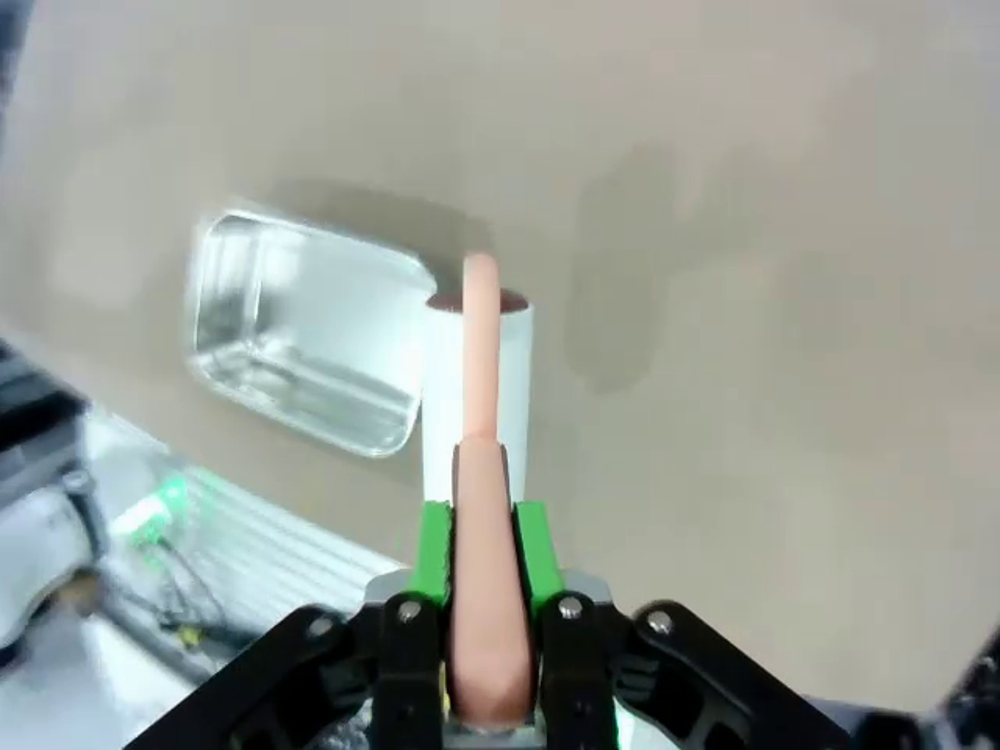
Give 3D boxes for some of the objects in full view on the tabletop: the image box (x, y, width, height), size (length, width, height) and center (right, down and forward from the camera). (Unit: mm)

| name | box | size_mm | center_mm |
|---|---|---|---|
| silver metal tray | [188, 209, 248, 249] | [177, 128, 55] | [-130, -38, 370] |

